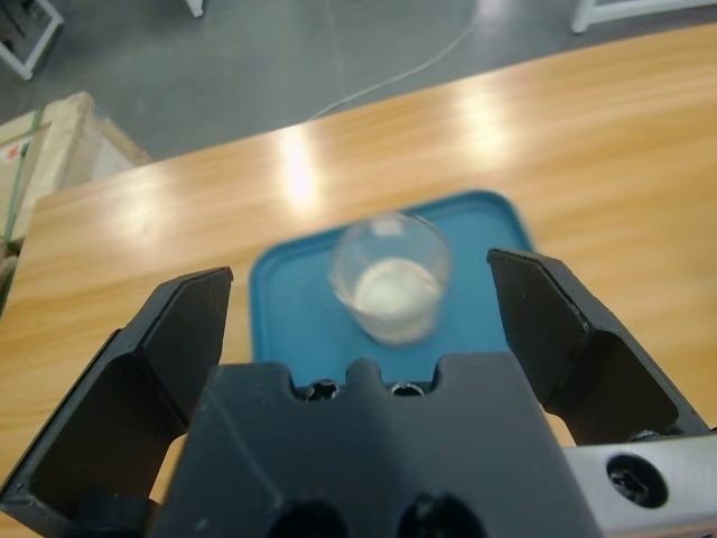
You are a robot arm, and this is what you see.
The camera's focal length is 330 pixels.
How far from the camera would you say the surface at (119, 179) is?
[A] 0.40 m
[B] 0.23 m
A

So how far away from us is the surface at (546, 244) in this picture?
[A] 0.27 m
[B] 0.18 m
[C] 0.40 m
A

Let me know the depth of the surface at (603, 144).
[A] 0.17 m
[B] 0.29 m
B

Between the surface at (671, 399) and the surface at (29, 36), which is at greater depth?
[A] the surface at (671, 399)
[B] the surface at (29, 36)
B

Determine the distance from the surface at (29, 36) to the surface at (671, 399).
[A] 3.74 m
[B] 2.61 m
A

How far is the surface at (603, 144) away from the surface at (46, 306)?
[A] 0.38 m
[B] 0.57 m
B

